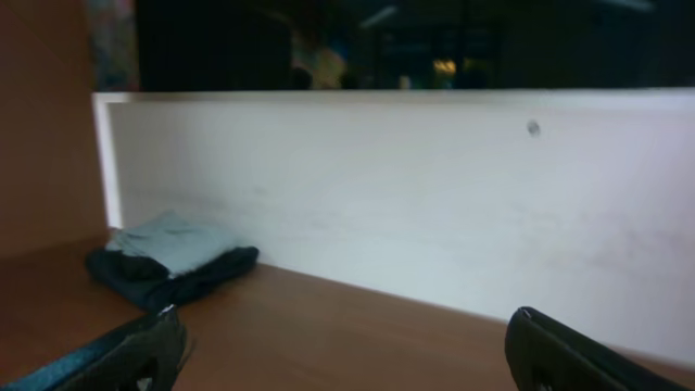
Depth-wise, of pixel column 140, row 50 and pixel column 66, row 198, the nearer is pixel column 66, row 198.
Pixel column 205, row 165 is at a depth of thirty-four inches.
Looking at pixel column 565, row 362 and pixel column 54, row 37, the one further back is pixel column 54, row 37.
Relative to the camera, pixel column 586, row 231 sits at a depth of twenty-one inches.
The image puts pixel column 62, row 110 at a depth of thirty-five inches.
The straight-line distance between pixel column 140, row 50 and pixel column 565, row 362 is fifty-two inches.
